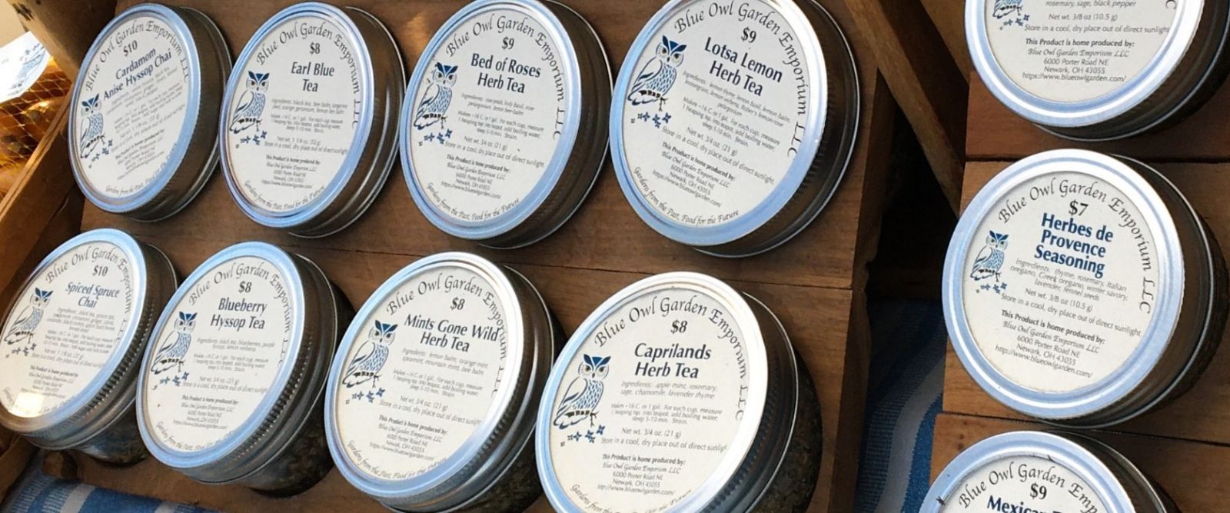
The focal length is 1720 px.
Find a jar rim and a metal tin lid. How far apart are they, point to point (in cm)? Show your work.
Jar rim: at (1149, 334), depth ≈ 43.2 cm
Metal tin lid: at (1064, 283), depth ≈ 45.2 cm
Difference across the image ≈ 2.0 cm
Depth difference = 45.2 - 43.2 = 2.0 cm
Straight-line distance = √(difference across the image² + depth difference²) = √(2.0² + 2.0²) = 2.8 cm
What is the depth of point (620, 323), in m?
0.542
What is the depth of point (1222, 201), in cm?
44.5
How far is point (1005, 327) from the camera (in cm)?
46.1
